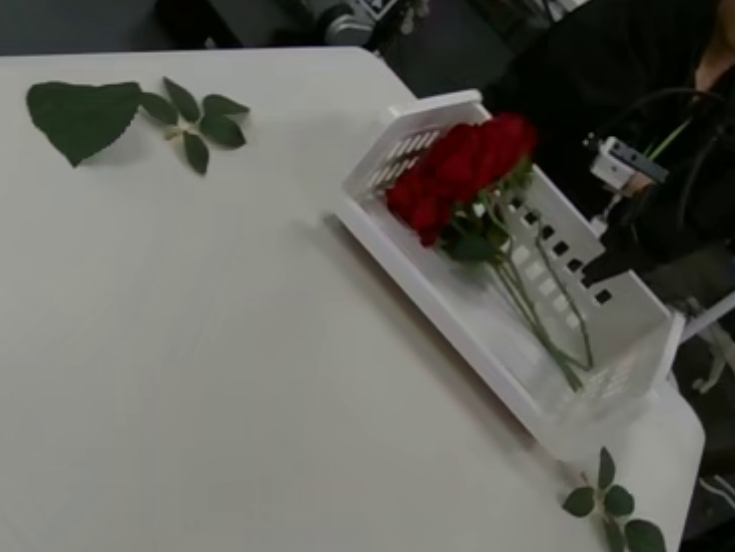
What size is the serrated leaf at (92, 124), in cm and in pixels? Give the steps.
True size ≈ 6.7 cm
Edges: (37, 124), (127, 124)
Size in pixels = 127 - 37 = 90 px
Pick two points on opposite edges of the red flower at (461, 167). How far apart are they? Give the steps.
True size ≈ 6.9 cm
Edges: (437, 140), (481, 189)
Size in pixels = sqrt((481 - 437)^2 + (189 - 140)^2) = 66 px
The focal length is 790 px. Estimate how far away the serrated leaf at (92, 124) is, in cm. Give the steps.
Distance from the camera = focal length * true size / size in pixels = 790 * 6.7 / 90 = 58.8 cm
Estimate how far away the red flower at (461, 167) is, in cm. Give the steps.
Distance from the camera = focal length * true size / size in pixels = 790 * 6.9 / 66 = 82.6 cm
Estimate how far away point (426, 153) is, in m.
0.868
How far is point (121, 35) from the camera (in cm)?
222.9
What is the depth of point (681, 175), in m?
0.734
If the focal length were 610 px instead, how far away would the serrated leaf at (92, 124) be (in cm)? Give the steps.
Distance from the camera = focal length * true size / size in pixels = 610 * 6.7 / 90 = 45.4 cm
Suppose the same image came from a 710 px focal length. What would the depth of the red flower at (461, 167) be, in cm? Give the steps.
Distance from the camera = focal length * true size / size in pixels = 710 * 6.9 / 66 = 74.2 cm
